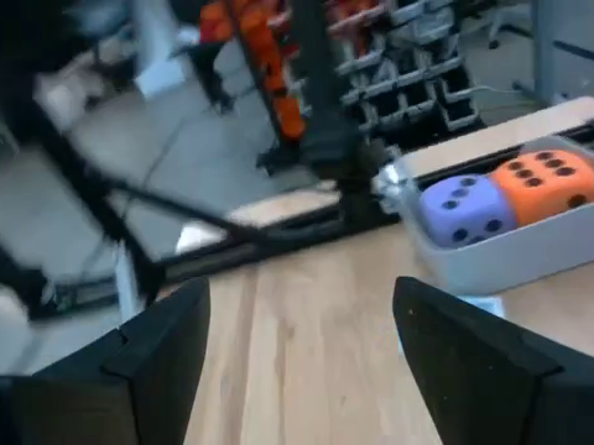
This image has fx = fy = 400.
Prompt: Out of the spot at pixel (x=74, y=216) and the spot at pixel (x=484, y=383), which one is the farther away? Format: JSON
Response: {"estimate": "spot at pixel (x=74, y=216)"}

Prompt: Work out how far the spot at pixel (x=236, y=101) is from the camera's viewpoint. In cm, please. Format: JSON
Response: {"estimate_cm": 272.0}

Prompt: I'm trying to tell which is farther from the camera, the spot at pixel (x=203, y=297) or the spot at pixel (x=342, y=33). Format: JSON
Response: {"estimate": "spot at pixel (x=342, y=33)"}

